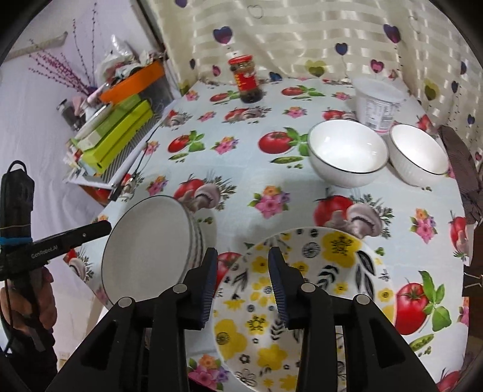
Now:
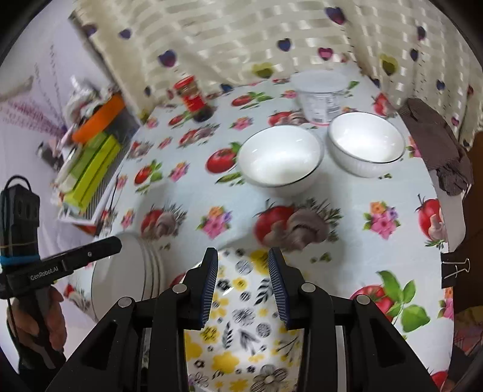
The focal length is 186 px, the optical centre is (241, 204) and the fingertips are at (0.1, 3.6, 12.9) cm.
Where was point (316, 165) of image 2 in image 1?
[384, 162]
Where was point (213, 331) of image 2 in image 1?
[261, 320]
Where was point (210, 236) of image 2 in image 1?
[264, 215]
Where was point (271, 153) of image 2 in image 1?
[341, 143]
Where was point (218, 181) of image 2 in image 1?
[273, 161]
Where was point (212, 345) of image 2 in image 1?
[258, 337]
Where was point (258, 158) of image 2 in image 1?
[329, 146]
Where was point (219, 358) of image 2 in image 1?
[265, 351]
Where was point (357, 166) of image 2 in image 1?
[408, 173]
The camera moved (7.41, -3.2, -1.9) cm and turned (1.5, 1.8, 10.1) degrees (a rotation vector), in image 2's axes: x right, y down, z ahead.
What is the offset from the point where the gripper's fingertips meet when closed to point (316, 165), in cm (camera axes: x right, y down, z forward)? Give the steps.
Same point in image 1: (384, 162)
Lens distortion: too large to triangulate
Depth ≈ 20.2 cm
Right of the camera ≈ 8.8 cm
Down from the camera ≈ -4.6 cm
From the fingertips = (right, down, depth) - fingertips = (8.8, -4.6, 20.2) - (0.1, 3.6, 12.9) = (8.7, -8.2, 7.3) cm
Between the fingers? no
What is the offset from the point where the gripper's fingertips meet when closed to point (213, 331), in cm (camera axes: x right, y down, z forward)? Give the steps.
Same point in image 1: (261, 320)
Lens distortion: too large to triangulate
Depth ≈ 19.2 cm
Right of the camera ≈ -3.4 cm
Down from the camera ≈ 15.9 cm
From the fingertips = (right, down, depth) - fingertips = (-3.4, 15.9, 19.2) - (0.1, 3.6, 12.9) = (-3.5, 12.3, 6.3) cm
Between the fingers? no
